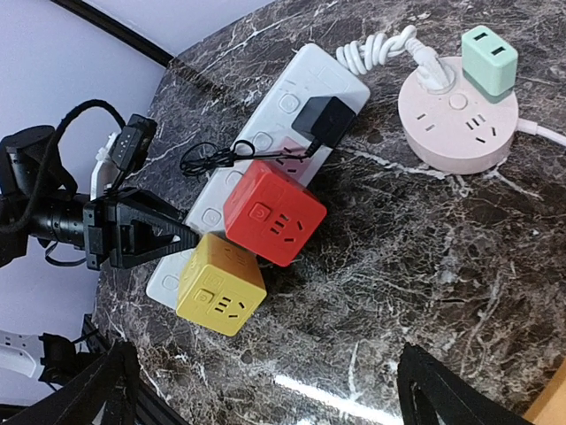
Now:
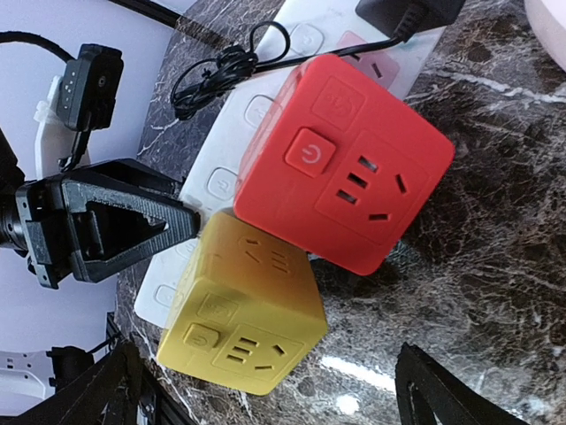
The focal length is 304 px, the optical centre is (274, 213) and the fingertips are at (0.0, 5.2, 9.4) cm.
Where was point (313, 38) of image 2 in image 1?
[266, 141]
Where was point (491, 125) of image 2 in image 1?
[372, 187]
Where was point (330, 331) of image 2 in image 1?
[263, 315]
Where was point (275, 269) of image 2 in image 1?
[239, 263]
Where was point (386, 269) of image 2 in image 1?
[299, 275]
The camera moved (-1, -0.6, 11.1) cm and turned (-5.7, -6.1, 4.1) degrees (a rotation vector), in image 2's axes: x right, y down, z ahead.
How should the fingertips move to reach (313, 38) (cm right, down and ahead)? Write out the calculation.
Match in image 1: (266, 141)
Lens distortion: too large to triangulate
Depth by eye ≈ 12.6 cm
Right of the camera ≈ 1.8 cm
Down from the camera ≈ -8.2 cm
From the fingertips = (right, down, depth) - fingertips = (1.8, -8.2, 12.6) - (0.0, 5.2, 9.4) = (1.8, -13.4, 3.2) cm
Would closing now pinch that exact spot? no
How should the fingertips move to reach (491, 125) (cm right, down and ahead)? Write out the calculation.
Match in image 1: (372, 187)
Lens distortion: too large to triangulate
Depth by eye ≈ 13.7 cm
Right of the camera ≈ 12.3 cm
Down from the camera ≈ -5.0 cm
From the fingertips = (right, down, depth) - fingertips = (12.3, -5.0, 13.7) - (0.0, 5.2, 9.4) = (12.3, -10.2, 4.3) cm
Would closing now pinch that exact spot? no
